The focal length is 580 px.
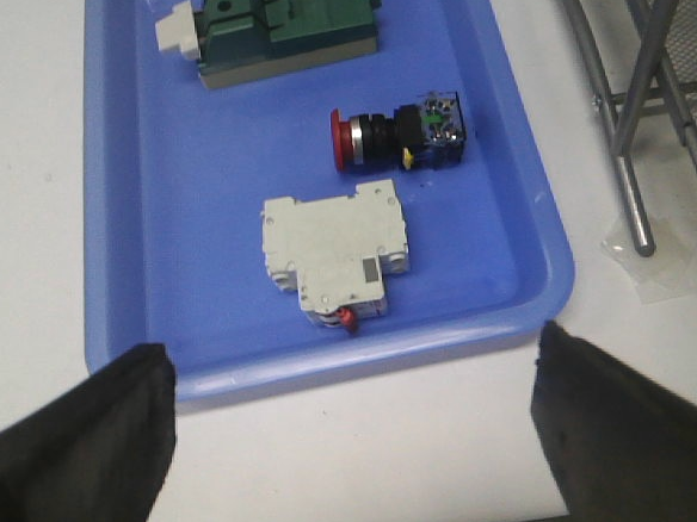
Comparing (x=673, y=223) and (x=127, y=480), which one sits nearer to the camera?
(x=127, y=480)

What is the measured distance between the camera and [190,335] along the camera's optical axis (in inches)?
13.42

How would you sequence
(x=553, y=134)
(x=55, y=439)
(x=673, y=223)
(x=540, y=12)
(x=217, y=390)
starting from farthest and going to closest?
(x=540, y=12) → (x=553, y=134) → (x=673, y=223) → (x=217, y=390) → (x=55, y=439)

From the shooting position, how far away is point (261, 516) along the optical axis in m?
0.309

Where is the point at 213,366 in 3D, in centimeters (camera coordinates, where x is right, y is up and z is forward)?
(-7.1, -5.5, 31.0)

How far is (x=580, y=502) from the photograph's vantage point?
0.312ft

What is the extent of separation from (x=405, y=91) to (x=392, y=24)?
0.055 meters

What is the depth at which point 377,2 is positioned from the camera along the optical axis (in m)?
0.378

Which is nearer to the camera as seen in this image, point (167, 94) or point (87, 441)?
point (87, 441)

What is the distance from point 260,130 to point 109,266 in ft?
0.418

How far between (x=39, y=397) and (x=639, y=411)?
0.346 metres

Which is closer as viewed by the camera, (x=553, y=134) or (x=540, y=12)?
(x=553, y=134)

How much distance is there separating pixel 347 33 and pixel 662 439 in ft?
1.130

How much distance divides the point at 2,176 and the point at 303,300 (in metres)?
0.243

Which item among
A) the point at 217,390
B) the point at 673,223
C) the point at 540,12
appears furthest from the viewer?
the point at 540,12

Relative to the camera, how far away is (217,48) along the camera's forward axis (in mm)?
364

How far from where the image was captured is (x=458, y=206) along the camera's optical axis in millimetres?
348

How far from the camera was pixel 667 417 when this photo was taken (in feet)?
0.249

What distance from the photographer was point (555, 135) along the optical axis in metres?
0.360

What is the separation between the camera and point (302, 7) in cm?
37.4

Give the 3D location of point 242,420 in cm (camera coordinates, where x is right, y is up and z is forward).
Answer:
(-5.8, -8.7, 32.4)

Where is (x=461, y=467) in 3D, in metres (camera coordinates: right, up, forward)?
(0.057, -0.105, 0.302)
